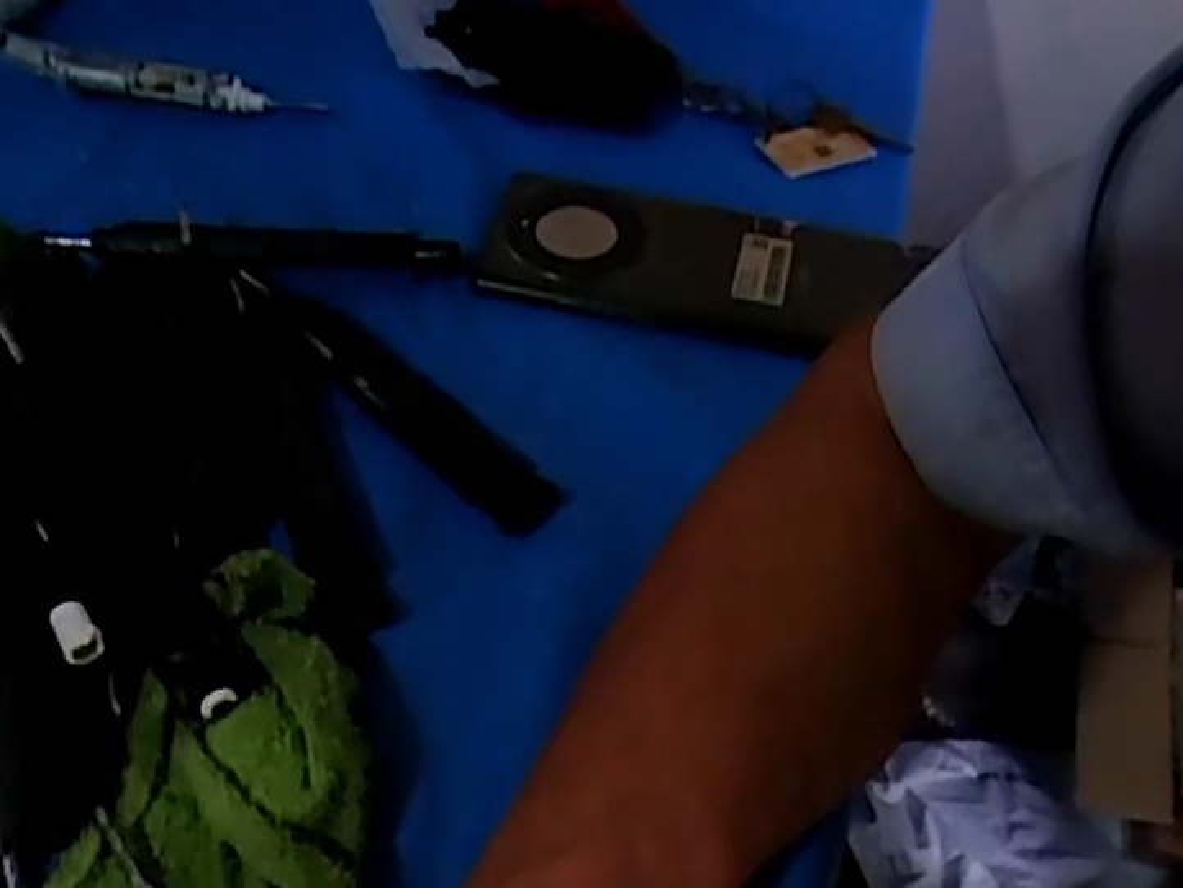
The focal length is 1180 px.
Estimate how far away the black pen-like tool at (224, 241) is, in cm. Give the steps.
Edges: (42, 233), (464, 260)
Real size parallel to the image plane ~ 16.4 cm
Size in the image = sqrt((464 - 42)**2 + (260 - 233)**2) = 423 px
Distance from the camera = focal length * real size / size in the image = 1180 * 16.4 / 423 = 45.7 cm
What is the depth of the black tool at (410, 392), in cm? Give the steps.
Edges: (239, 269), (547, 521)
Real size parallel to the image plane ~ 14.2 cm
Size in the image = sqrt((547 - 239)**2 + (521 - 269)**2) = 398 px
Distance from the camera = focal length * real size / size in the image = 1180 * 14.2 / 398 = 42.1 cm
